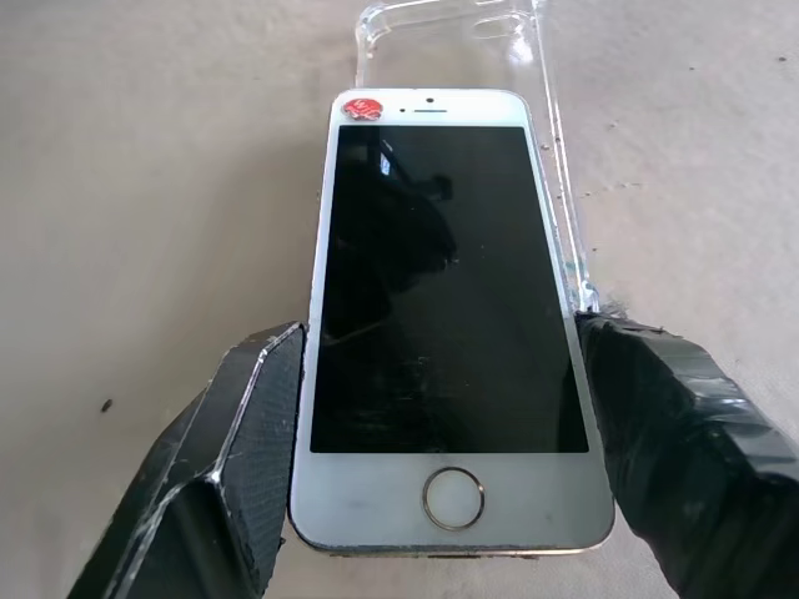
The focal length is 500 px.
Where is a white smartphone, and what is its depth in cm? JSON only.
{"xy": [447, 436], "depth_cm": 9.0}
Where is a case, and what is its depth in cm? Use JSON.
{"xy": [428, 43], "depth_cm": 16.8}
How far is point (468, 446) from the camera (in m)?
0.089
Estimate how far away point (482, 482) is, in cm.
8.6
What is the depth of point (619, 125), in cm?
14.7
